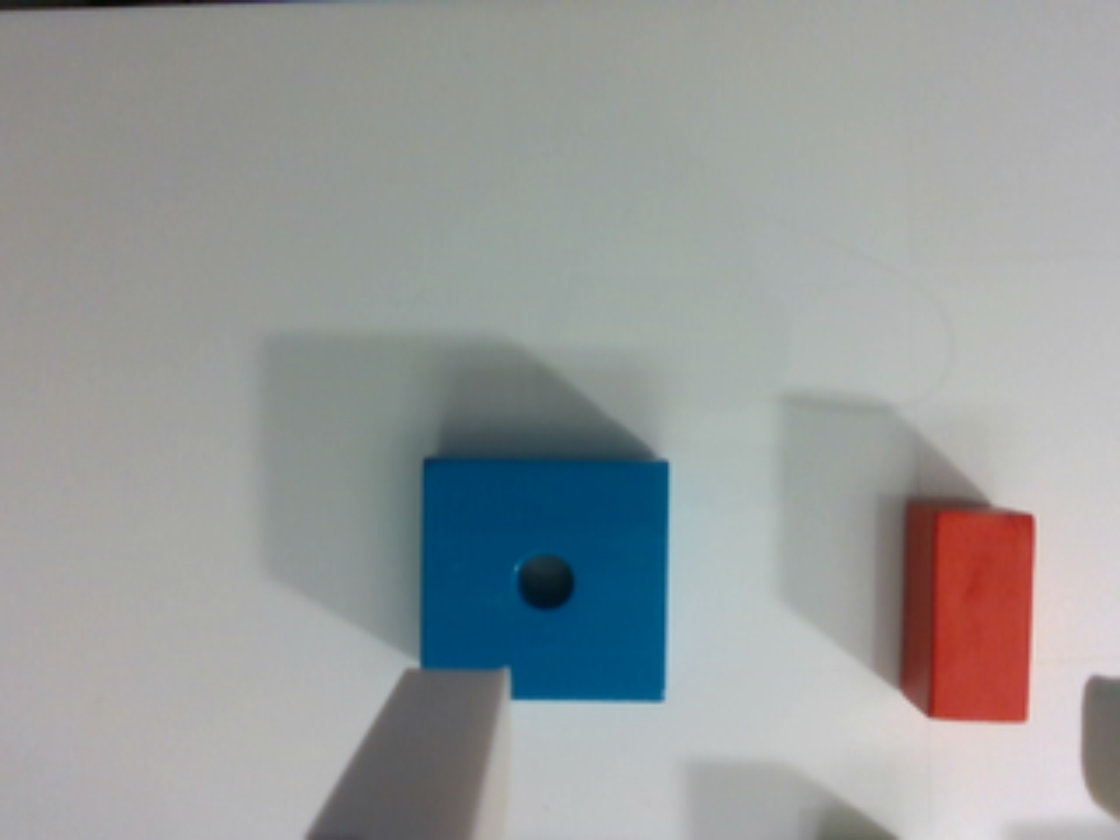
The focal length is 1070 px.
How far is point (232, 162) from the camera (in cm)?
32.9
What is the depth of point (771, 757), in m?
0.335
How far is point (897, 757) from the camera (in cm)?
33.5
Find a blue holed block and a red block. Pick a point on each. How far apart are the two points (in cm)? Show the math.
Blue holed block: pixel (547, 551), depth ≈ 30.4 cm
Red block: pixel (971, 554), depth ≈ 30.3 cm
Offset in the image plane ≈ 11.9 cm
Depth offset = 30.4 - 30.3 = 0.1 cm
Distance = √(offset in the image plane² + depth offset²) = √(11.9² + 0.1²) = 11.9 cm
